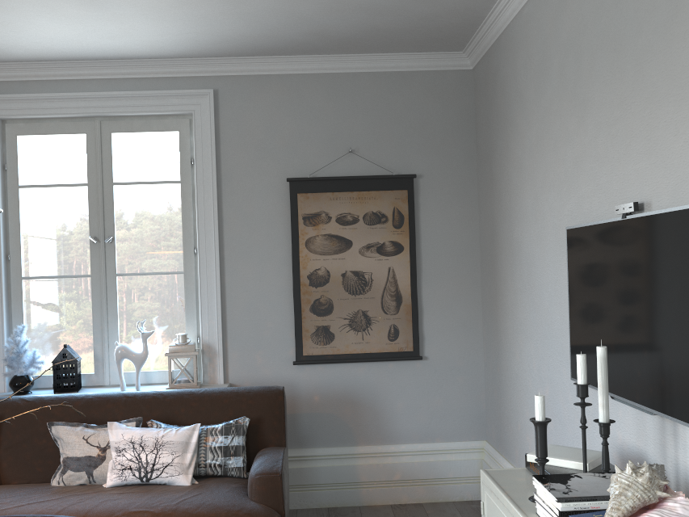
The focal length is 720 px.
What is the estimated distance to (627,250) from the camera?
2318mm

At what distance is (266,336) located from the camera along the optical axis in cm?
437

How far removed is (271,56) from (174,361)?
1.90 meters

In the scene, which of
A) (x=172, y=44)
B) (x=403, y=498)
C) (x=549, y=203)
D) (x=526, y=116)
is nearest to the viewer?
(x=549, y=203)

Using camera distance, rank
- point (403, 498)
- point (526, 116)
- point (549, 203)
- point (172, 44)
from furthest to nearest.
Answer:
point (403, 498) > point (172, 44) > point (526, 116) > point (549, 203)

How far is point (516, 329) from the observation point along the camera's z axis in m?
3.71

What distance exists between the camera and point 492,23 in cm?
381

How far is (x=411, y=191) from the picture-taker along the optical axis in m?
4.39

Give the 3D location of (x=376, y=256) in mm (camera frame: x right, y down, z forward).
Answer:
(197, -12, 4371)

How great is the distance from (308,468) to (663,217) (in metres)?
2.87

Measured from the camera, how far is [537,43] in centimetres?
325

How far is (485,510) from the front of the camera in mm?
2317

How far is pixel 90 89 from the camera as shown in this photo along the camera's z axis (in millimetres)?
4343

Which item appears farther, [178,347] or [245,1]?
[178,347]

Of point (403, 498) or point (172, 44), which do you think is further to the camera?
point (403, 498)

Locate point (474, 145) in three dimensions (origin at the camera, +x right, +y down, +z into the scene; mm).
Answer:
(804, -701, 4456)

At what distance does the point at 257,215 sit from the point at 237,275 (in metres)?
0.38

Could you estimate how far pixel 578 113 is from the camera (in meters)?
2.79

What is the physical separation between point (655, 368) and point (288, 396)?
8.55ft

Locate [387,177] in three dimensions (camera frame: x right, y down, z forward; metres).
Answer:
(0.26, -0.49, 4.37)

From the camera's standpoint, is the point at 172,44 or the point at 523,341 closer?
the point at 523,341

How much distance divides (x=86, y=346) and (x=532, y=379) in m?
2.64

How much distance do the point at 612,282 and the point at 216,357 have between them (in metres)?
2.59
